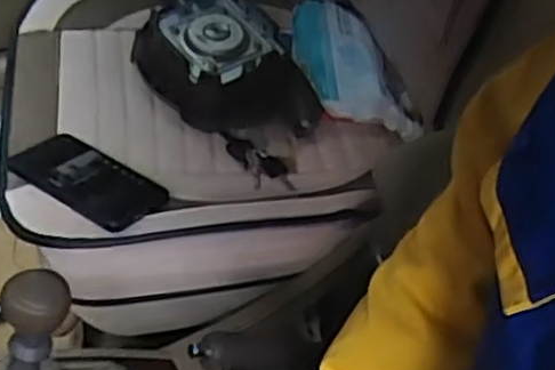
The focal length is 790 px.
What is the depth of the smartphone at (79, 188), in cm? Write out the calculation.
Edges: (8, 160), (169, 199)
Physical size parallel to the image plane ~ 16.9 cm
Size in the image = sqrt((169 - 8)**2 + (199 - 160)**2) = 166 px
Depth = focal length * physical size / size in the image = 790 * 16.9 / 166 = 80.4 cm
